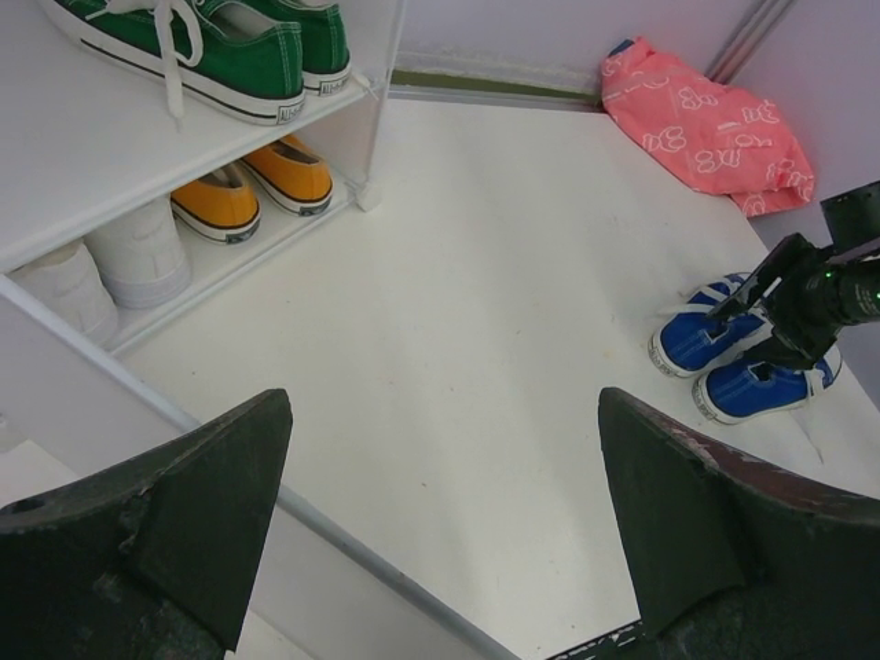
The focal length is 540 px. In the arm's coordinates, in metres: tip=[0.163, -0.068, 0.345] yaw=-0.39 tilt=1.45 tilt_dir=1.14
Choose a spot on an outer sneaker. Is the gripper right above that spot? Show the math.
Outer sneaker: pixel (62, 278)
Going straight down, the gripper lands at: (314, 572)
Error right in the picture ≈ -0.203 m
Error up in the picture ≈ 0.166 m
Picture right, in the arm's axes = (cos(yaw), sin(yaw)) = (cos(-0.39), sin(-0.39)) = (0.925, -0.380)
Picture up, in the arm's axes = (-sin(yaw), cos(yaw)) = (0.380, 0.925)
Move = error right × picture right + error up × picture up = -0.203 × (0.925, -0.380) + 0.166 × (0.380, 0.925) = (-0.125, 0.231) m
Goal = tip + move = (0.163, -0.068) + (-0.125, 0.231) = (0.038, 0.163) m
Distance to move = √((-0.125)² + 0.231²) = 0.263 m
Lined up (within 0.02 m)? 0.263 ≥ 0.02, so no
